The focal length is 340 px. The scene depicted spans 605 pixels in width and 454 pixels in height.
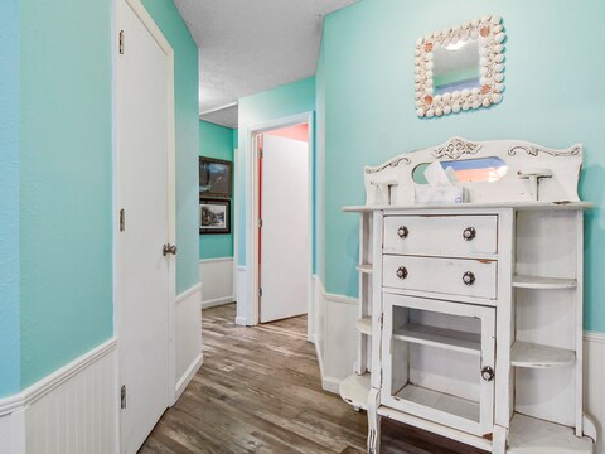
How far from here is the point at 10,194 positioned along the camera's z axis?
3.19 ft

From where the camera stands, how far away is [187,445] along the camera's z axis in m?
1.73

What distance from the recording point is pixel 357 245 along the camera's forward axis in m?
2.07

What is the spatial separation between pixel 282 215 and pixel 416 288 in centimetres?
246

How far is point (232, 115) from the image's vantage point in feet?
14.2

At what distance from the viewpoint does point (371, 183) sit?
189cm

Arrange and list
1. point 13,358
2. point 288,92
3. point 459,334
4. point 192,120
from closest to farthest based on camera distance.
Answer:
1. point 13,358
2. point 459,334
3. point 192,120
4. point 288,92

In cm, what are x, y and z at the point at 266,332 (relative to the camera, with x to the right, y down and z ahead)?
(-34, 104, 344)

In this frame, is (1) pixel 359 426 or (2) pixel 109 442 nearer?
(2) pixel 109 442

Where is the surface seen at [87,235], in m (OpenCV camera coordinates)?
(-0.78, 0.03, 1.31)

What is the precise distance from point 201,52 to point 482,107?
221 centimetres

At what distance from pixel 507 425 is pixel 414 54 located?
1.76m

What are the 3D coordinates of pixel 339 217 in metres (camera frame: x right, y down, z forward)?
(0.24, -0.06, 2.15)

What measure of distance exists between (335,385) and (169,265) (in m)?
1.27

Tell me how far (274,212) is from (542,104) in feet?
8.68

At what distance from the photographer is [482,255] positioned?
1.29 m

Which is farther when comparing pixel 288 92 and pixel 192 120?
pixel 288 92

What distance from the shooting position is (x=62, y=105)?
1.17m

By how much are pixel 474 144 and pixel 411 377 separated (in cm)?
120

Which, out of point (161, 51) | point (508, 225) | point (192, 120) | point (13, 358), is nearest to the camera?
point (13, 358)

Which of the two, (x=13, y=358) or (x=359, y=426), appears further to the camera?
(x=359, y=426)

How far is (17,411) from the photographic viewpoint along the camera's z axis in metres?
0.97

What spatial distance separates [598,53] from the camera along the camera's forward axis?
52.3 inches
